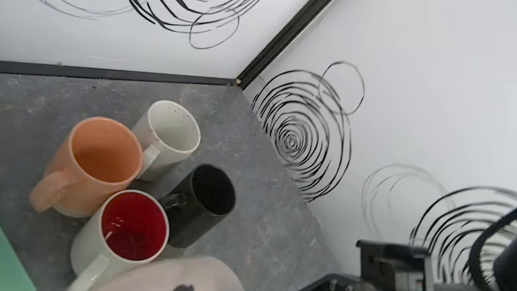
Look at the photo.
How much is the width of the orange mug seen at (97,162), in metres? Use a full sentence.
Side to side, the width of the orange mug seen at (97,162) is about 0.076 metres.
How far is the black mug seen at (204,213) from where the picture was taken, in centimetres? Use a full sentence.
The distance between the lens and the black mug seen at (204,213) is 46.6 centimetres.
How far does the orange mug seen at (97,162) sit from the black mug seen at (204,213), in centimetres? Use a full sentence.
The direct distance between the black mug seen at (204,213) and the orange mug seen at (97,162) works out to 15.5 centimetres.
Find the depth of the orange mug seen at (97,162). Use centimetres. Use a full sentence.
The orange mug seen at (97,162) lies at roughly 46.0 centimetres from the camera.
